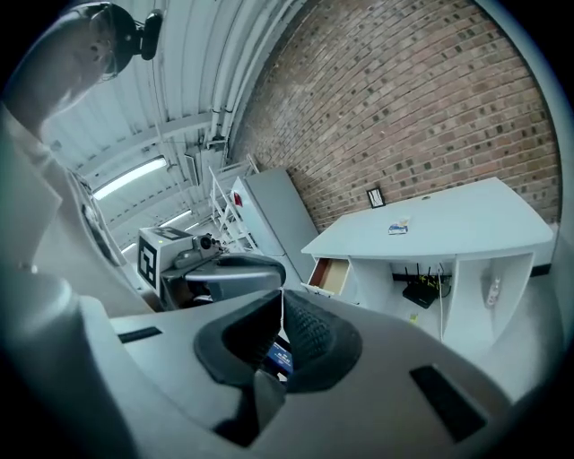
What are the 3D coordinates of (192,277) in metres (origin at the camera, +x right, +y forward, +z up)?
(-0.100, 0.124, -0.056)

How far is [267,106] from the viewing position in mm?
1236

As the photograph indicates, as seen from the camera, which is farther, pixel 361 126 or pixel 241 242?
pixel 241 242

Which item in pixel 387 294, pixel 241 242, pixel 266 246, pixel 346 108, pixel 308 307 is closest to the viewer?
pixel 308 307

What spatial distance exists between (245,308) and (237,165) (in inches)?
79.84

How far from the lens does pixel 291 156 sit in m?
1.386

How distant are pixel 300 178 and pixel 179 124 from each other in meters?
1.858

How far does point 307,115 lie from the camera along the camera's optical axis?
3.289 feet

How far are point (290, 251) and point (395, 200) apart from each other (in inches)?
39.97

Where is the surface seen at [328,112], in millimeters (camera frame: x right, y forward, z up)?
(340, 864, 890)

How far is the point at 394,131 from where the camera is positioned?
622 mm

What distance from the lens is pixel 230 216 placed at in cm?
221.0

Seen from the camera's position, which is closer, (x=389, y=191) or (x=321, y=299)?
(x=321, y=299)

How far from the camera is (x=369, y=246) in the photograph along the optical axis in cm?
56.7

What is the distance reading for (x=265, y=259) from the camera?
16.2 centimetres

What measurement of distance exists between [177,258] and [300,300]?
15.1cm

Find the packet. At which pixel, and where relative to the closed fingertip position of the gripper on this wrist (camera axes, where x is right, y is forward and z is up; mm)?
(399, 229), offset (525, 406, 35)

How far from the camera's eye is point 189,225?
4.360m
